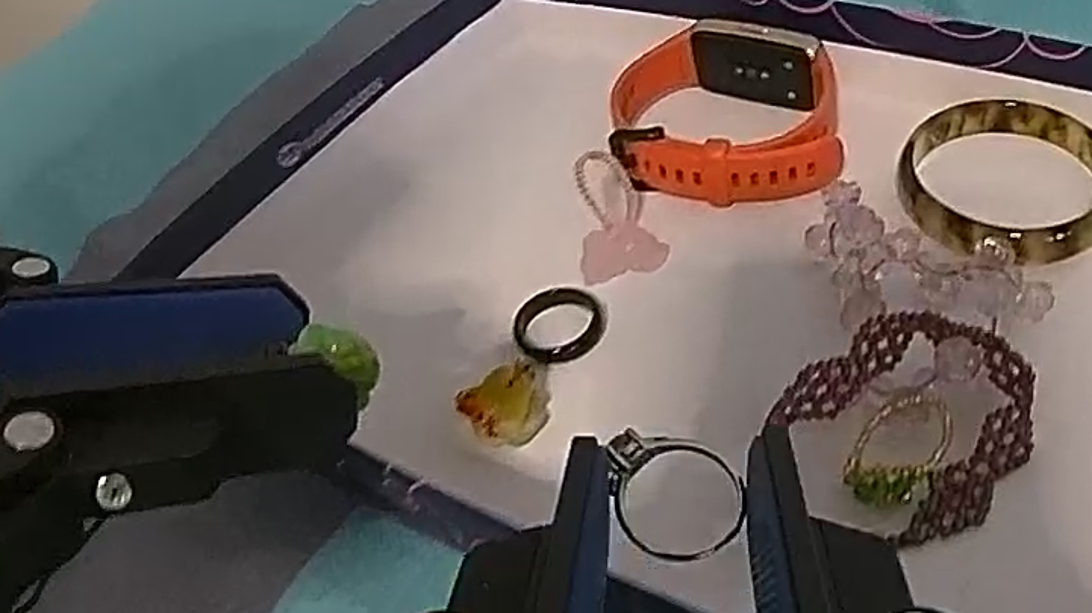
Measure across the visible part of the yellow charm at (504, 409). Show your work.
Real size ≈ 2.0 cm
Endpoints: (471, 433), (545, 381)
Size in pixels = √((545 − 471)² + (433 − 381)²) = 90 px
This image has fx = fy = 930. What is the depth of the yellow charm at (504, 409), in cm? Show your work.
Distance = focal length × real size ÷ size in pixels = 930 × 2.0 ÷ 90 = 20.7 cm
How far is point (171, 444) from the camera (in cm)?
10.9
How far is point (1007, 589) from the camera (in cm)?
16.0
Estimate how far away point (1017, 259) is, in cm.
21.4
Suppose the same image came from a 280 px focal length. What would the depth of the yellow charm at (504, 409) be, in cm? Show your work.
Distance = focal length × real size ÷ size in pixels = 280 × 2.0 ÷ 90 = 6.2 cm
